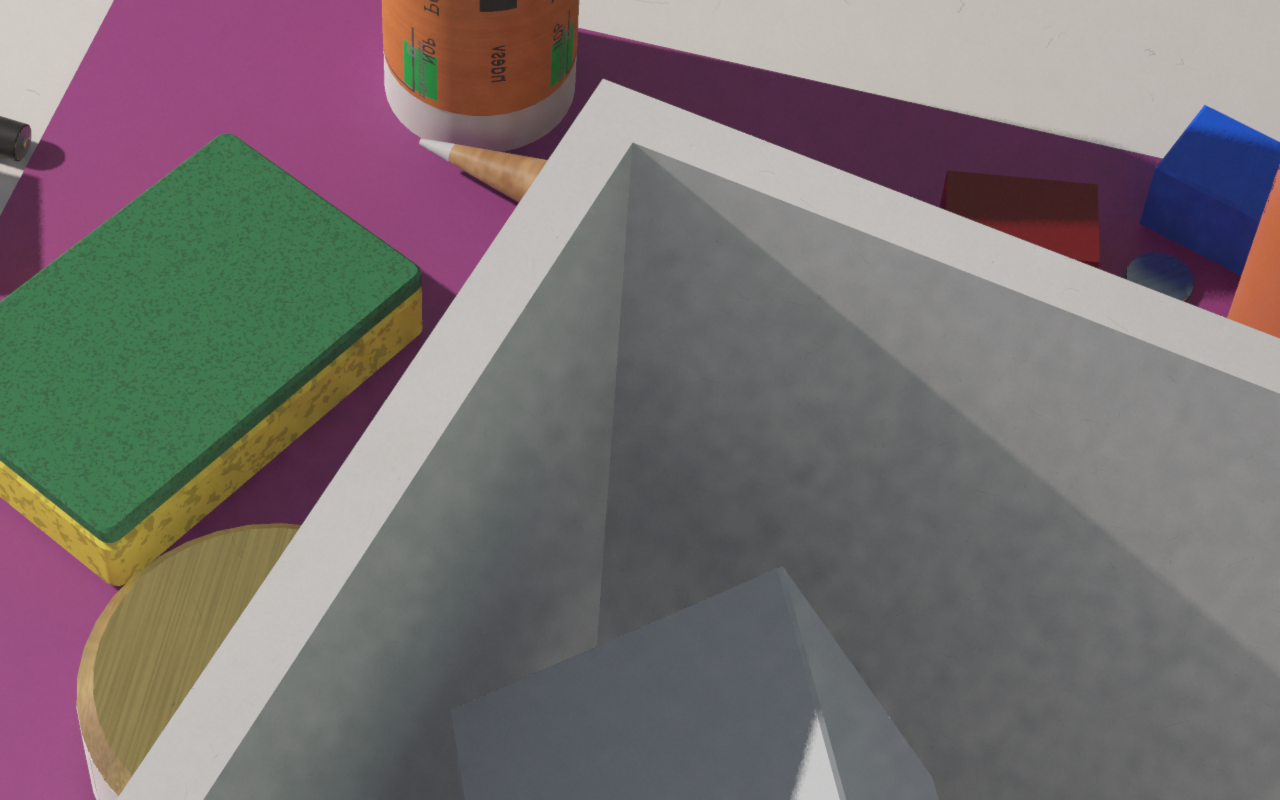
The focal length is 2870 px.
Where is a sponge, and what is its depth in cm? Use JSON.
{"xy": [187, 352], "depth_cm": 70.1}
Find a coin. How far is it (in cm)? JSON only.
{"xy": [1162, 275], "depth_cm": 76.2}
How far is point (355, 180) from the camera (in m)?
0.77
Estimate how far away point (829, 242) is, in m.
0.48
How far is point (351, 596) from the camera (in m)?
0.44
